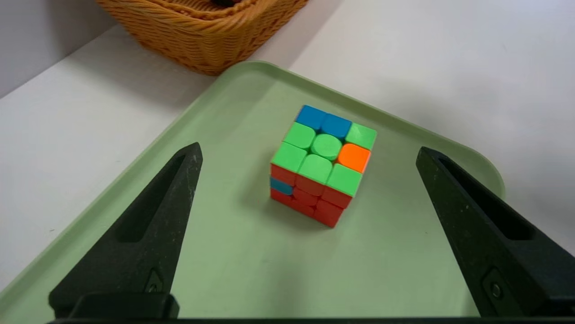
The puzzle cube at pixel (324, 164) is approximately 5.5 cm in width.
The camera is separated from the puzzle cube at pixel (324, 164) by 18.1 cm.
